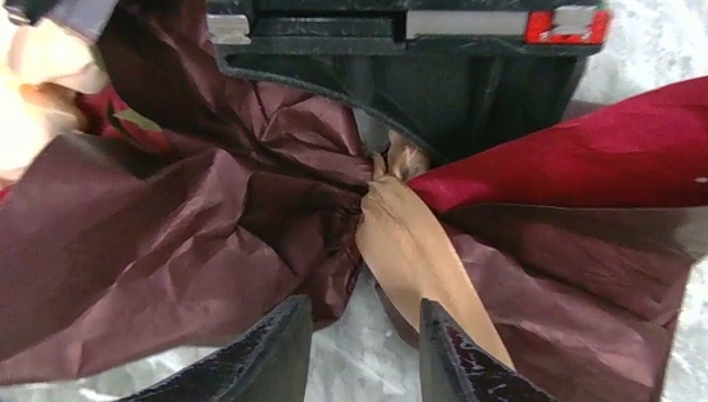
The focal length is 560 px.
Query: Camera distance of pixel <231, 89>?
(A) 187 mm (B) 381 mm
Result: A
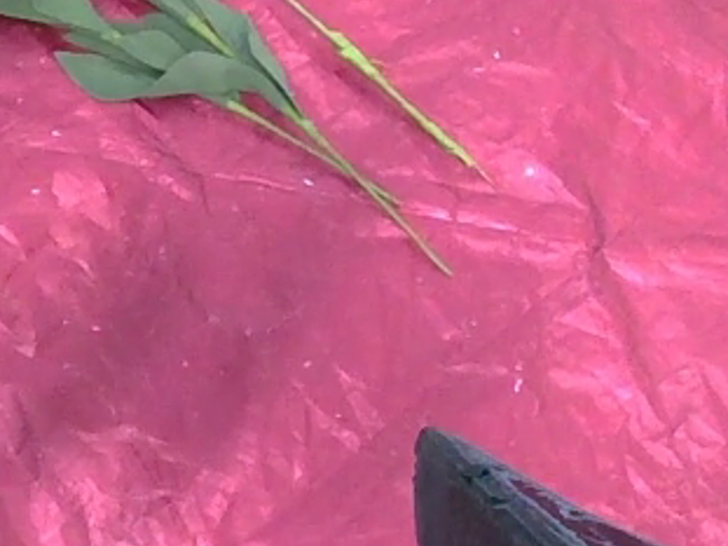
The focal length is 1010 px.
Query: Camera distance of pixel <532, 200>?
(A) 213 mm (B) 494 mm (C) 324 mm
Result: C
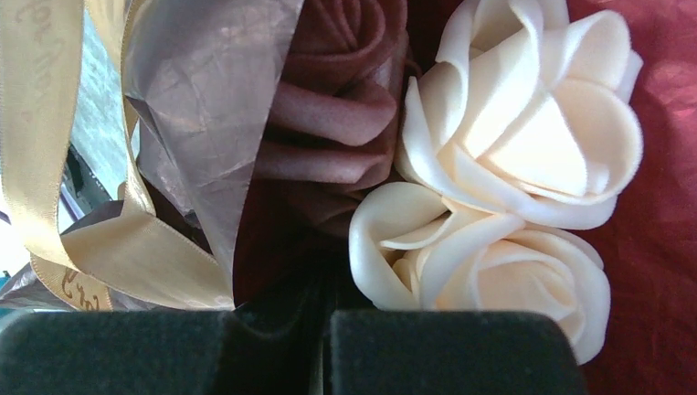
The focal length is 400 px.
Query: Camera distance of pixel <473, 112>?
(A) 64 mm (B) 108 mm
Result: A
